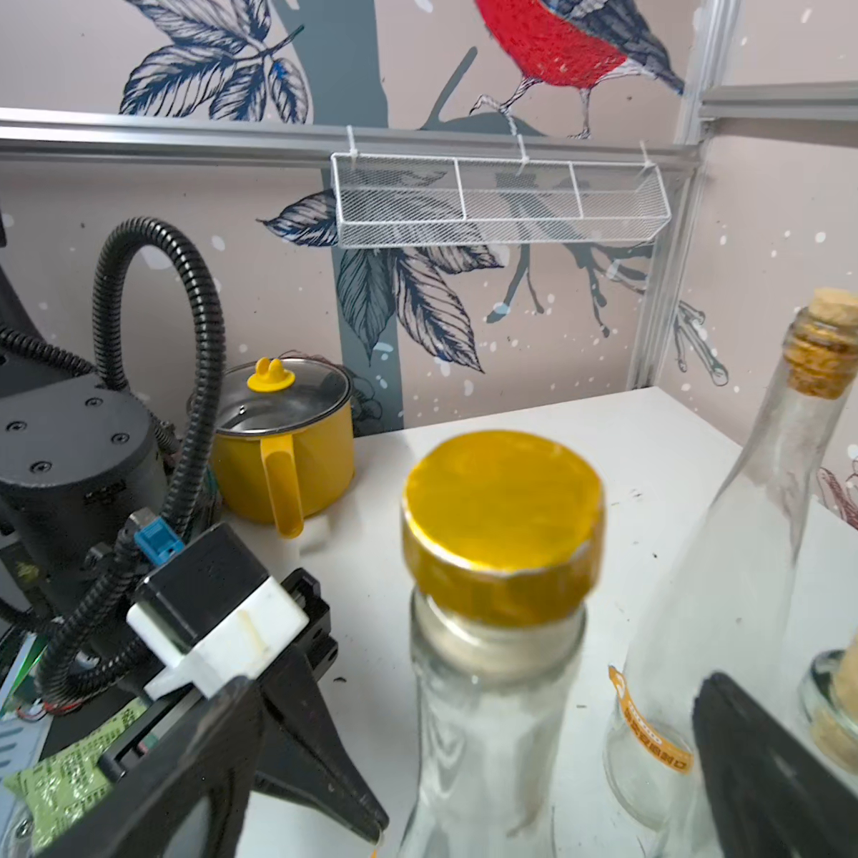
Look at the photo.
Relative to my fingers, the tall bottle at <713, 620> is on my right.
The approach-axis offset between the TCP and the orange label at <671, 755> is 10.8 cm.
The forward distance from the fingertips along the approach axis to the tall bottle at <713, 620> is 11.4 cm.
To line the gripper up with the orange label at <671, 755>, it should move 11.0 cm right and 19.7 cm down.
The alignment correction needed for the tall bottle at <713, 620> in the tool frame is 11.6 cm right and 10.2 cm down.
